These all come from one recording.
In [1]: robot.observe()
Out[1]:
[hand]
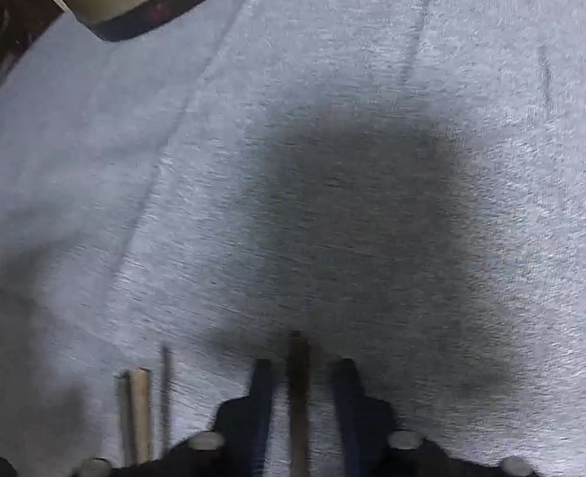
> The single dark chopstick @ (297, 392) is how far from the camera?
roughly 12.1 centimetres
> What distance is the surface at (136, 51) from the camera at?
roughly 21.8 centimetres
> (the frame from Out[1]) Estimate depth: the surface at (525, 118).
roughly 12.8 centimetres
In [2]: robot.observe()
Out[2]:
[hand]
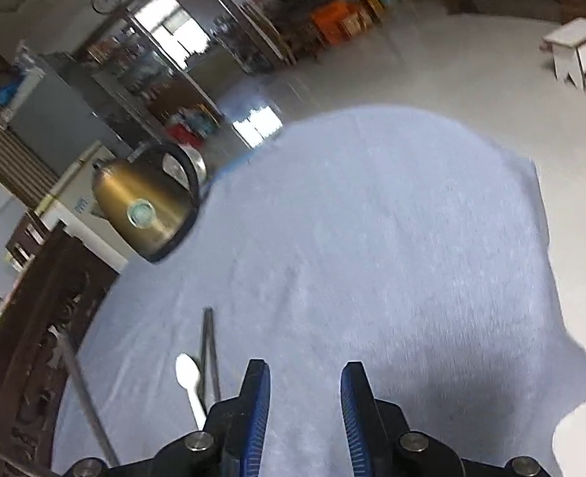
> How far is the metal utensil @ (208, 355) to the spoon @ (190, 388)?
roughly 4.5 centimetres
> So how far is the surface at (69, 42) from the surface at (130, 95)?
roughly 120.4 centimetres
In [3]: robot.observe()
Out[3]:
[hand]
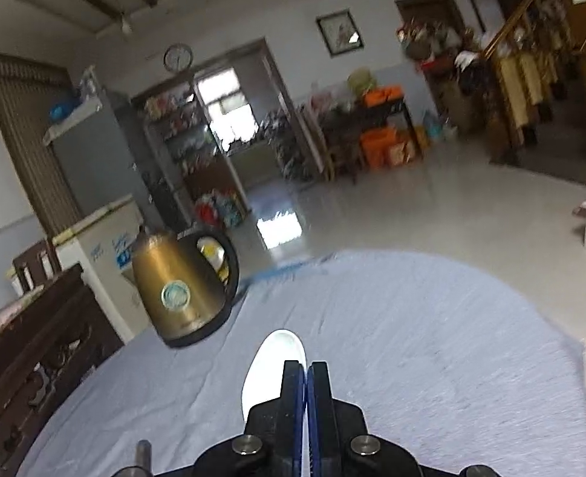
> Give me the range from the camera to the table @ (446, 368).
roughly 36.4 centimetres
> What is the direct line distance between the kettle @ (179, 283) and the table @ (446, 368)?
roughly 46.0 centimetres
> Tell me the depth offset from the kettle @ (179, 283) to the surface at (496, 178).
roughly 186.7 centimetres
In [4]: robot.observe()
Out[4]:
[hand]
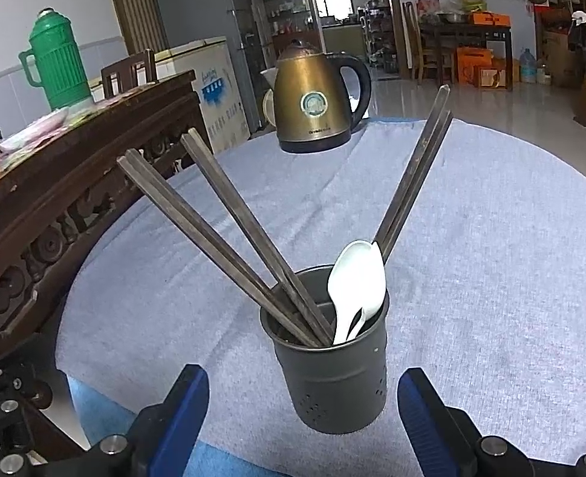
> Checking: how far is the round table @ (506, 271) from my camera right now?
roughly 35.1 centimetres
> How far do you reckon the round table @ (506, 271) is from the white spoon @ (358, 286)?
roughly 23.3 centimetres
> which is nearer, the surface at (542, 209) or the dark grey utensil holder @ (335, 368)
the dark grey utensil holder @ (335, 368)
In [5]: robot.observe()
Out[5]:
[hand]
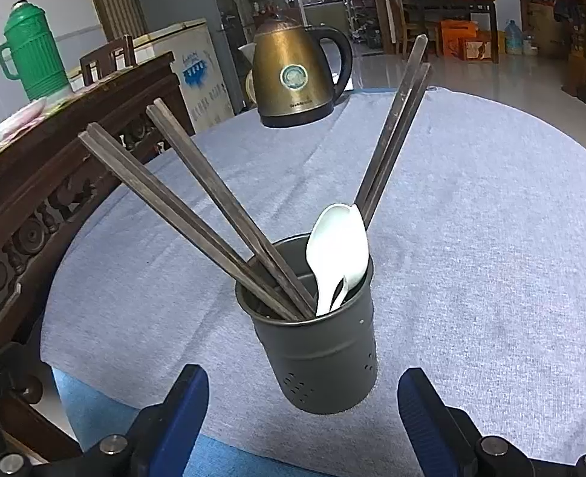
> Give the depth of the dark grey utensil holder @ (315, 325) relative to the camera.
roughly 18.5 centimetres
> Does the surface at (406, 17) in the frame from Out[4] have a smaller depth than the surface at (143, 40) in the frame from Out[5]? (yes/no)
no
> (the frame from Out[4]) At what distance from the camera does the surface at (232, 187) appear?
roughly 24.6 centimetres
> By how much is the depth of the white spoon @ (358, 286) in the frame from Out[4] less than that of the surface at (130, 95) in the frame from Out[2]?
344.7 centimetres
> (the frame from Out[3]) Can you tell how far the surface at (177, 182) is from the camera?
roughly 382.5 centimetres
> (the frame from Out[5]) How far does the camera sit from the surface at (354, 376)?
roughly 21.9 centimetres
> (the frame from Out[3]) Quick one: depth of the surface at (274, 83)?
roughly 426.5 centimetres
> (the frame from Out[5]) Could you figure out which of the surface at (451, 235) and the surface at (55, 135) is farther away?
the surface at (55, 135)
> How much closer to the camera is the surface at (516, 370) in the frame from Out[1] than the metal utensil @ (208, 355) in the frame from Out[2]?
30.4 centimetres
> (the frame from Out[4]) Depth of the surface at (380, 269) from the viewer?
roughly 20.8 centimetres
